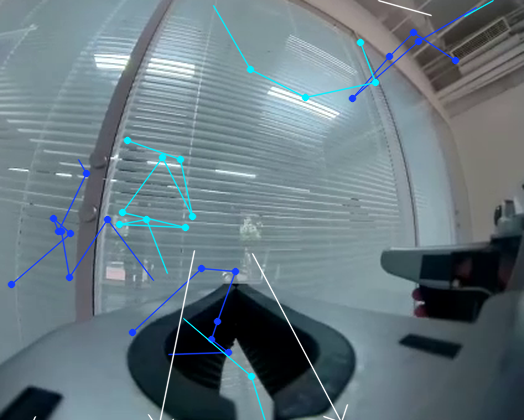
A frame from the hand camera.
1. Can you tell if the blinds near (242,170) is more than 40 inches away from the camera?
No
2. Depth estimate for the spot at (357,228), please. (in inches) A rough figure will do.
23
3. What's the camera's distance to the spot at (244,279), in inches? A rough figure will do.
15
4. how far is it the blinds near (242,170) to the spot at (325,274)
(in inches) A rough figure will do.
14
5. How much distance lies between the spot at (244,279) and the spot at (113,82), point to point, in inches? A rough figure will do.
21
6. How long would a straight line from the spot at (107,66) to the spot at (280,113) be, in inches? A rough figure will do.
19
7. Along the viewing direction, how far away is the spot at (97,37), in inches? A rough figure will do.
10
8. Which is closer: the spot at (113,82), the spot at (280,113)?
spot at (113,82)
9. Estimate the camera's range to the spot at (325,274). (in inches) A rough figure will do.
19
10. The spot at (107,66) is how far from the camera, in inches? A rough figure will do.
11
